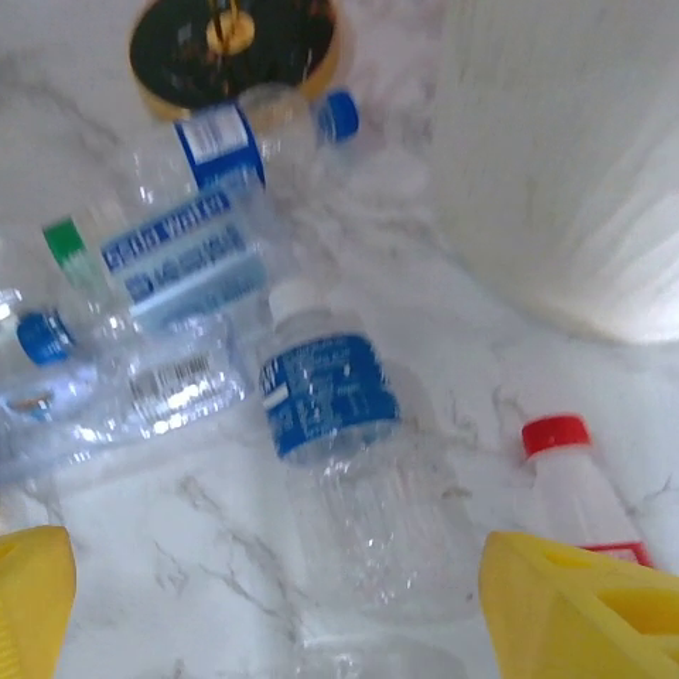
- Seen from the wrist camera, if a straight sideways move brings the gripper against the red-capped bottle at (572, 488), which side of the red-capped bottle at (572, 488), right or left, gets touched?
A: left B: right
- A
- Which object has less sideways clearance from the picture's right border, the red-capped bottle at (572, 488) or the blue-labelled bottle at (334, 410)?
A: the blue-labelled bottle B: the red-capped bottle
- B
